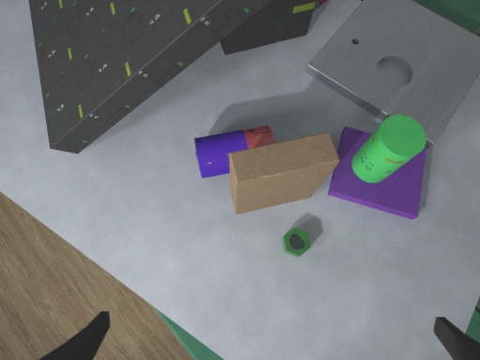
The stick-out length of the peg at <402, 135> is 54 millimetres.
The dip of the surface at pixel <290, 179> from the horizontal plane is 90 degrees.
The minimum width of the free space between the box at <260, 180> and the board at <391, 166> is 15 millimetres.
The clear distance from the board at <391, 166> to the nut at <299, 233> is 40 millimetres.
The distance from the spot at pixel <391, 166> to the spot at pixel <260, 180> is 104 millimetres.
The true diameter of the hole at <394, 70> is 34 millimetres.
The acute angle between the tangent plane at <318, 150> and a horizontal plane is 0 degrees.
